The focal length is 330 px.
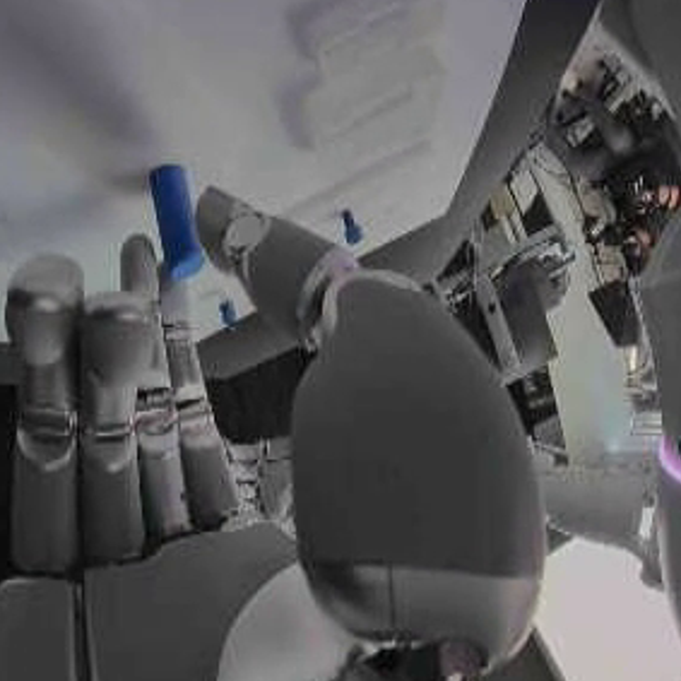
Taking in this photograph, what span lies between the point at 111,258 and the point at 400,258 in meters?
0.393

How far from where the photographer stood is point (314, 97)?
0.443 ft

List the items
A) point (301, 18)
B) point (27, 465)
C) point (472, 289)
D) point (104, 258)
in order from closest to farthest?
point (27, 465) → point (301, 18) → point (104, 258) → point (472, 289)

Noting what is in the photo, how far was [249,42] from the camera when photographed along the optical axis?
0.312 ft

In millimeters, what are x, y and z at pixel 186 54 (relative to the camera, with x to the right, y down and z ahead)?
(-48, -81, 85)

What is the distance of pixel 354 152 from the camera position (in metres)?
0.188

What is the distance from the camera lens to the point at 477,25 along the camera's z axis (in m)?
0.131

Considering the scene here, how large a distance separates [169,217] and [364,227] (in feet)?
0.674

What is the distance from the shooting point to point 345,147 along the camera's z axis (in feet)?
0.588

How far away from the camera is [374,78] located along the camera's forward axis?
0.140 metres

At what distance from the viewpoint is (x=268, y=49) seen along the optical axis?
0.334 feet

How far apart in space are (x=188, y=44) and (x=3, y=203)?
0.089m

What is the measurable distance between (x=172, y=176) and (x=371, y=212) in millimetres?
183

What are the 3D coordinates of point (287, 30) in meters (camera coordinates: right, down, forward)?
(-0.014, -0.093, 0.099)

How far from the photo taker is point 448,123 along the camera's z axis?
0.660ft

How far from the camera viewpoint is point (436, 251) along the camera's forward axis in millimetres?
536

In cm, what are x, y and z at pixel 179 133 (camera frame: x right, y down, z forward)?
(-6.4, -7.1, 11.3)

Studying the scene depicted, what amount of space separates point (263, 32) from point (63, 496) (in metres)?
0.136

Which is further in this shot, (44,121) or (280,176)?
(280,176)

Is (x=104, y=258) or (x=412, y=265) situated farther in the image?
(x=412, y=265)

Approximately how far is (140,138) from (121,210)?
41 mm

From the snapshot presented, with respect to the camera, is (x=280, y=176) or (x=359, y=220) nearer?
(x=280, y=176)

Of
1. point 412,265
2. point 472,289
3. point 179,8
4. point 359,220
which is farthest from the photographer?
point 472,289
